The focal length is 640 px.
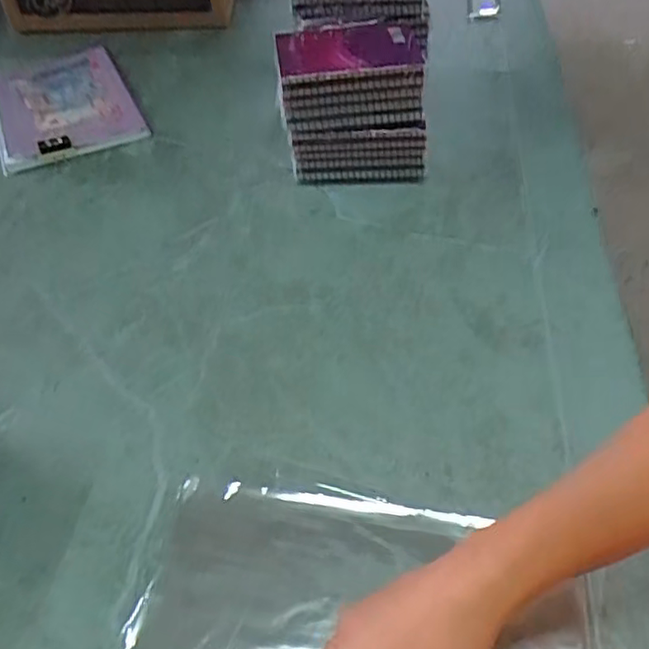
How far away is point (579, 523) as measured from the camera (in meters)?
0.276

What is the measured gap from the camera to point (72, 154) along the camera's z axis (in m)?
0.723

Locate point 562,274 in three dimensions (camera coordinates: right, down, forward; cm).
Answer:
(20.2, -4.2, 54.2)

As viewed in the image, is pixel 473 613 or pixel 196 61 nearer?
pixel 473 613

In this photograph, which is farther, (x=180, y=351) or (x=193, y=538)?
(x=180, y=351)

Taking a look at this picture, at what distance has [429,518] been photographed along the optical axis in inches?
15.60

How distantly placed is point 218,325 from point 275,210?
142 mm

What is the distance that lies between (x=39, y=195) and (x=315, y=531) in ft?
1.550

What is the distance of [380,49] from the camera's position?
643 mm

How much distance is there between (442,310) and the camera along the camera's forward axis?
523 mm

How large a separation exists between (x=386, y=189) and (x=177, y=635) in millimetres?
442

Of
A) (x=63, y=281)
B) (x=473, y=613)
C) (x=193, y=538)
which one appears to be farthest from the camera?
(x=63, y=281)

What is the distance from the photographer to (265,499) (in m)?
0.415

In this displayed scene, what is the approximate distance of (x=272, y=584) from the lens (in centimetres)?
38.7

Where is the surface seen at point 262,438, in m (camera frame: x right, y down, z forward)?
(-0.043, 0.079, 0.448)

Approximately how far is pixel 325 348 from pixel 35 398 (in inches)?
8.81

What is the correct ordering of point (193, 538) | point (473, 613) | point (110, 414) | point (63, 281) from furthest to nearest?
point (63, 281) → point (110, 414) → point (193, 538) → point (473, 613)

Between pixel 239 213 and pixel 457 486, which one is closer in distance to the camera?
pixel 457 486

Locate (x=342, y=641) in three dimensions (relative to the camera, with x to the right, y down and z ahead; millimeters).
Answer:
(8, 146, 293)

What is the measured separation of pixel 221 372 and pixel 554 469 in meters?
0.252

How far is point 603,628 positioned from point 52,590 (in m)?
0.323

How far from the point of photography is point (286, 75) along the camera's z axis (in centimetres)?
57.7

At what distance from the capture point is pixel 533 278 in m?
0.539
